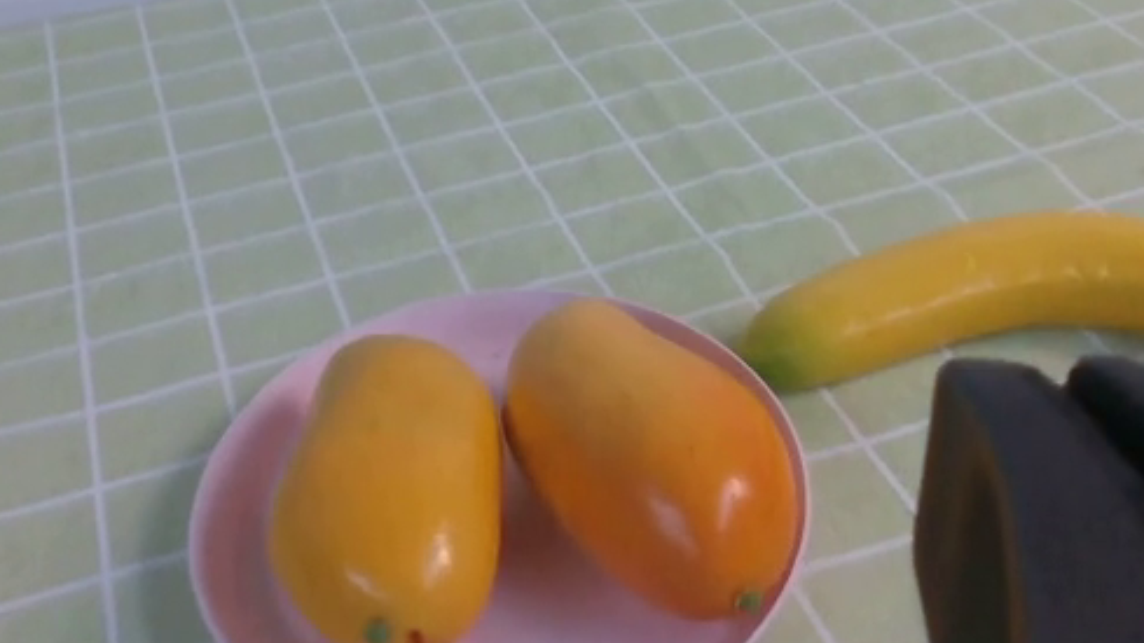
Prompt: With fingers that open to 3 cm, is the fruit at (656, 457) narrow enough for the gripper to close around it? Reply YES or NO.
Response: NO

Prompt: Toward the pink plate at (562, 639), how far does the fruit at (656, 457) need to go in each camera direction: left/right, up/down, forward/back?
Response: left: 2.5 cm, down: 5.6 cm, forward: 1.9 cm

